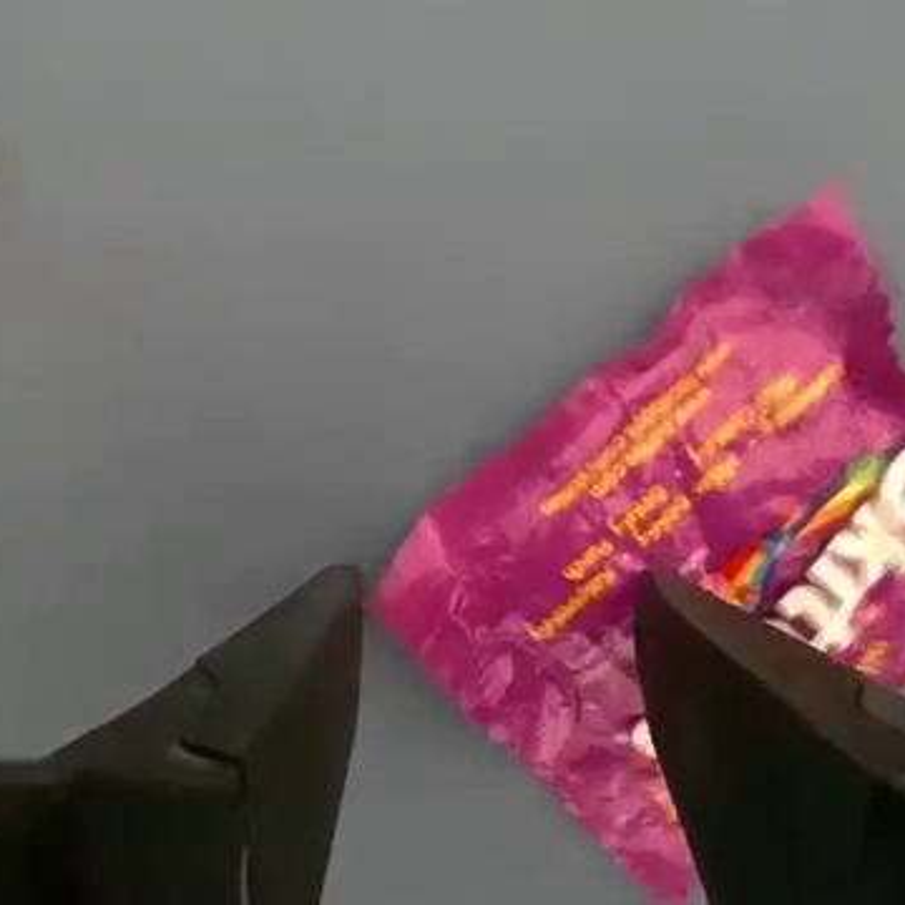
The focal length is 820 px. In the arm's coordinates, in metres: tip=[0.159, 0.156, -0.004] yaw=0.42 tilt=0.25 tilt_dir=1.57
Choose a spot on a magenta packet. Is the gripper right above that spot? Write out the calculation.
Magenta packet: at (740, 566)
Where the gripper would land: (506, 591)
Error right in the picture ~ 0.033 m
Error up in the picture ~ 0.003 m
Picture right, in the arm's axes = (cos(yaw), sin(yaw)) = (cos(0.42), sin(0.42)) = (0.913, 0.408)
Picture up, in the arm's axes = (-sin(yaw), cos(yaw)) = (-0.408, 0.913)
Move = error right * picture right + error up * picture up = 0.033 * (0.913, 0.408) + 0.003 * (-0.408, 0.913) = (0.029, 0.016) m
Goal = tip + move = (0.159, 0.156) + (0.029, 0.016) = (0.188, 0.172) m
Length of the move = sqrt(0.029**2 + 0.016**2) = 0.033 m
Lined up (within 0.02 m)? 0.033 >= 0.02, so no
